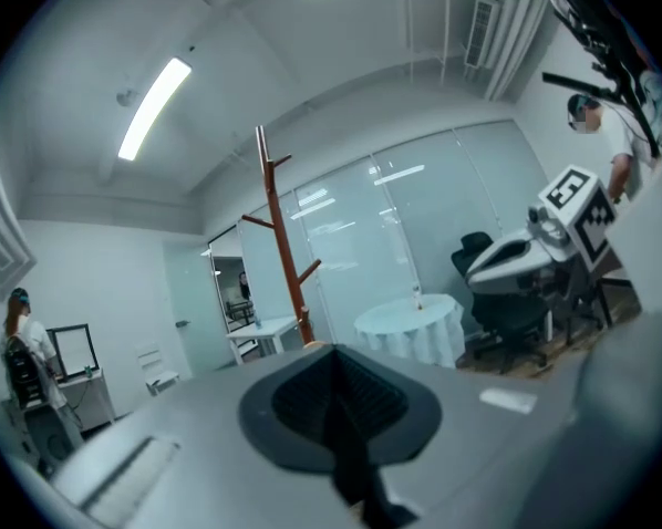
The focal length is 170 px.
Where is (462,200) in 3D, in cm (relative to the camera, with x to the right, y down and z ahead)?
(145.4, -71.4, 151.8)

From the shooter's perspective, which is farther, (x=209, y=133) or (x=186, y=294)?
(x=186, y=294)

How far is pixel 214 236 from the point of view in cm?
264.7

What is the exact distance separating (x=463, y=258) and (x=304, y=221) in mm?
1796

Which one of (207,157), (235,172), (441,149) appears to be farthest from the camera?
(235,172)

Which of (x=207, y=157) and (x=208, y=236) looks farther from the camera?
(x=208, y=236)

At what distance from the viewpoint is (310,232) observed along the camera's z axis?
2.081 m

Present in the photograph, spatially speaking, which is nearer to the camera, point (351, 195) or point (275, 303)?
point (351, 195)

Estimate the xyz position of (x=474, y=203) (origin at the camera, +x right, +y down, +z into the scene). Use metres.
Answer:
(1.594, -0.692, 1.470)

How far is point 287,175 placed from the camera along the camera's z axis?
2148mm

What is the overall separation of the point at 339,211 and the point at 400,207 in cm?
70.8

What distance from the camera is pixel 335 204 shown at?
197.4 cm

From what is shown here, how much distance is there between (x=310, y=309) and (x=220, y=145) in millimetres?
2718

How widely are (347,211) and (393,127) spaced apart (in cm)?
126.7

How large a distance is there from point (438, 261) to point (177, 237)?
3.826 meters

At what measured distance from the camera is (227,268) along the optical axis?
3577 mm

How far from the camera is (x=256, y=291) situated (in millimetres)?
2383

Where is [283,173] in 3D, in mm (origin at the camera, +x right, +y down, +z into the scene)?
(-665, -1301, 2164)

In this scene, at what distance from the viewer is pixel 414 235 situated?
1714 mm

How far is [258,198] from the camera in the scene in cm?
230.5

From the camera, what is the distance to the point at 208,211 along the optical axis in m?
2.690

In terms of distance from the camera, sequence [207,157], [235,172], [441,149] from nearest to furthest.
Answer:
[441,149] → [207,157] → [235,172]

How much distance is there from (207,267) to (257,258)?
4.113ft
